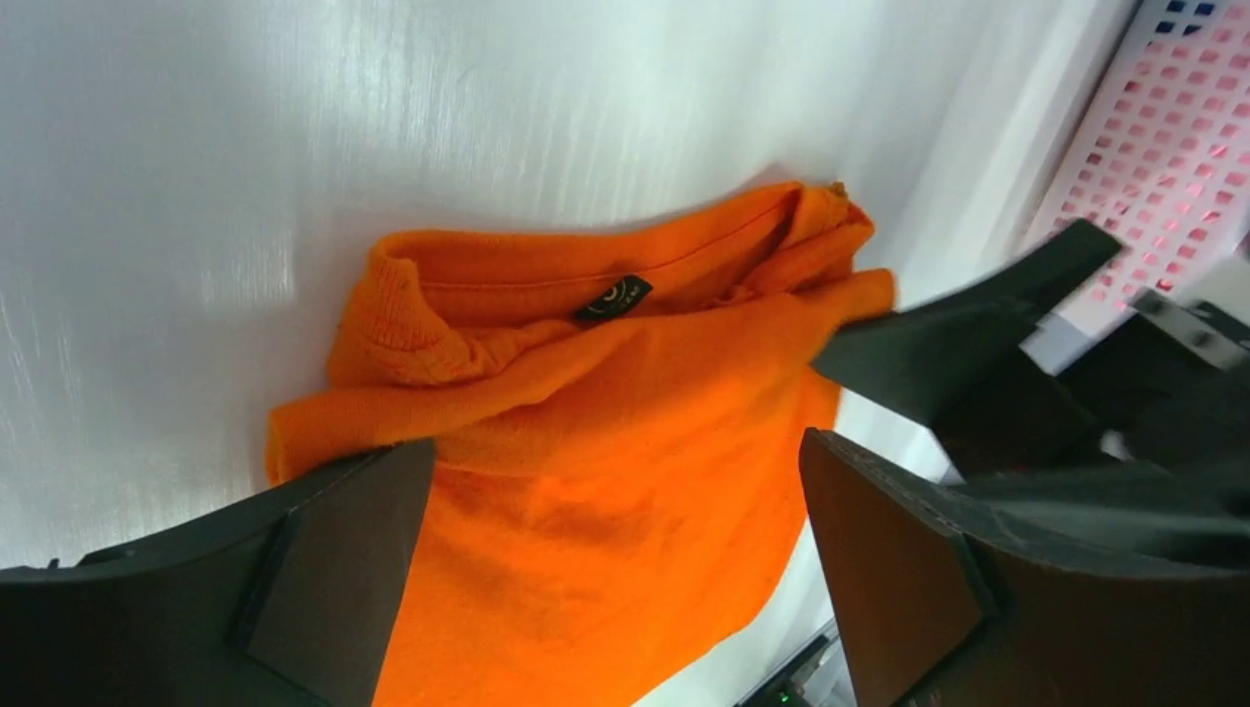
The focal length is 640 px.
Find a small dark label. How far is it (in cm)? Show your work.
Pixel: (612, 299)
Endpoints: (586, 323), (646, 280)
Span in pixels = sqrt((646 - 586)**2 + (323 - 280)**2) = 74 px
Actual span ~ 2.1 cm
Depth = focal length * actual span / span in pixels = 640 * 2.1 / 74 = 18.2 cm
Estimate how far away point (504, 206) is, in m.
0.14
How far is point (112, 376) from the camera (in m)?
0.11
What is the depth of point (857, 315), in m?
0.24
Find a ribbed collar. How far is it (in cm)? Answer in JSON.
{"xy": [398, 302], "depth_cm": 12.0}
